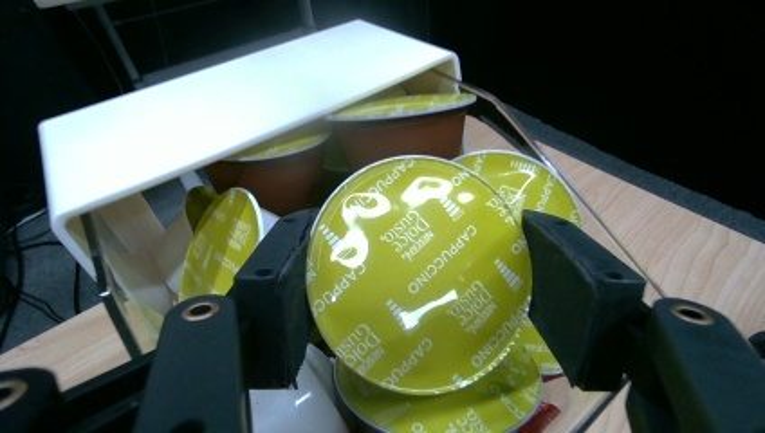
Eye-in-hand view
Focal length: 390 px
Q: In the camera's frame, with x right, y down, z forward, what is the (x, y, z) position of the yellow-lidded cappuccino capsule in mm?
A: (6, 11, 76)
